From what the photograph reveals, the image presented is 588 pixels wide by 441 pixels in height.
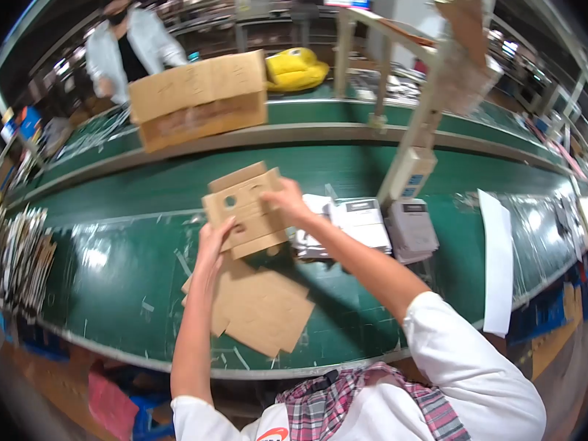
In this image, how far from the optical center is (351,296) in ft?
1.536

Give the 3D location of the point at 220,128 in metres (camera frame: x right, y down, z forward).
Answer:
(-0.214, -0.267, 0.592)

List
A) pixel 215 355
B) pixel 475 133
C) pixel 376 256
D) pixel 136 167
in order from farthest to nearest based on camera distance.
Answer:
pixel 136 167, pixel 475 133, pixel 215 355, pixel 376 256

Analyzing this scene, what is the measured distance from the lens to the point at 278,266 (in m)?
0.501

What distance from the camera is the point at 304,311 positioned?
0.445 metres

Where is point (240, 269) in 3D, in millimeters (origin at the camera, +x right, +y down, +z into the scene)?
(-120, 109, 490)

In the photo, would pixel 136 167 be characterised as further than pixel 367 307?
Yes

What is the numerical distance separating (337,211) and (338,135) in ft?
0.947

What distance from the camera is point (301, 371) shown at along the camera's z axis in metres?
0.384

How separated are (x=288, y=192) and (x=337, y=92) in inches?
25.26

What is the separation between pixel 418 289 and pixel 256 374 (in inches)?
13.91

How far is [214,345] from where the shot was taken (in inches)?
16.27

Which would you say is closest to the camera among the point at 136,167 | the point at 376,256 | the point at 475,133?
the point at 376,256

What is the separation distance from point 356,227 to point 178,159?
0.549 metres

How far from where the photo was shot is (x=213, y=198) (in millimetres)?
441

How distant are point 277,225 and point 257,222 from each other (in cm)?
4.1

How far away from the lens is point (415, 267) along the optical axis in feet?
1.640

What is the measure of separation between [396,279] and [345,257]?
0.295 feet

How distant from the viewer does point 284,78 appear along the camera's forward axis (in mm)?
738

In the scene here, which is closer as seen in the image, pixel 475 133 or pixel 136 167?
pixel 475 133

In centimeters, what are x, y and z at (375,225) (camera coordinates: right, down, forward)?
(18.2, 1.0, 48.5)

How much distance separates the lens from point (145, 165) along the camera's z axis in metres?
0.598

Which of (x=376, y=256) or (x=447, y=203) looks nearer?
(x=376, y=256)
